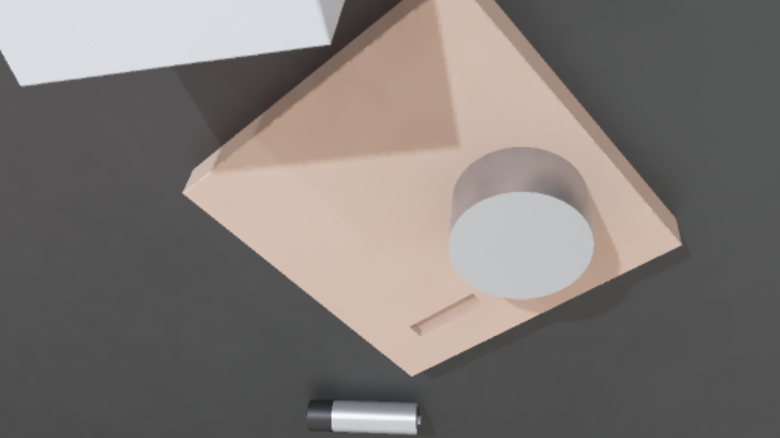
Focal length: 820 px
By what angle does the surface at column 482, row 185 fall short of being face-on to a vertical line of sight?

90 deg

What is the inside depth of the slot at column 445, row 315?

0.4 cm

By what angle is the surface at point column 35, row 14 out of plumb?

90 deg

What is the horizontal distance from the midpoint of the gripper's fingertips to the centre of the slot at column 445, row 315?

6.1 cm

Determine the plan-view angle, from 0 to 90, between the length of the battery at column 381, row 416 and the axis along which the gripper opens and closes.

5 deg

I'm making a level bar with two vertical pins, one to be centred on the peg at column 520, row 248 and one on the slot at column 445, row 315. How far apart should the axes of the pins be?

6.1 cm

